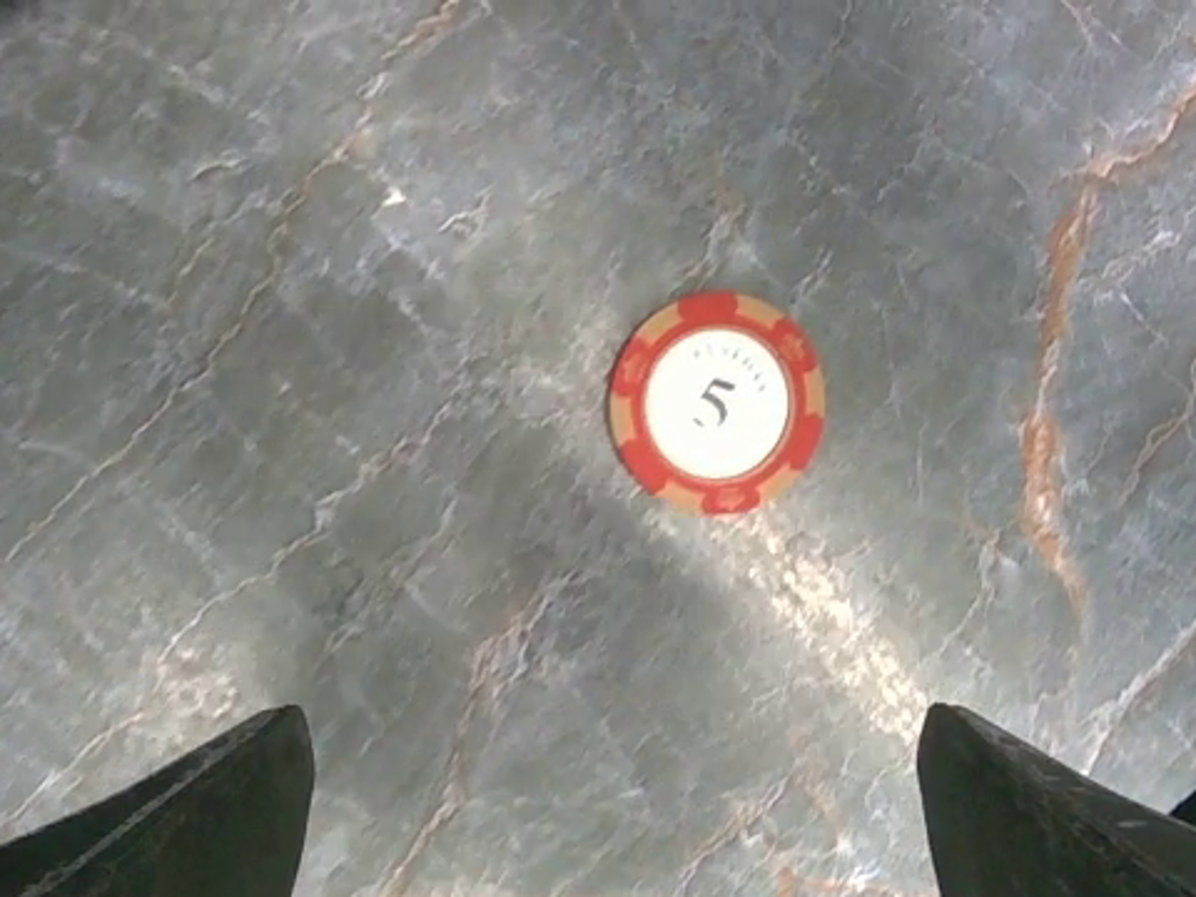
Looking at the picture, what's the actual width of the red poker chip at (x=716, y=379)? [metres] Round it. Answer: ~0.04 metres
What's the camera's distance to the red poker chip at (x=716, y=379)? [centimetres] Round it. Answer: ~19 centimetres
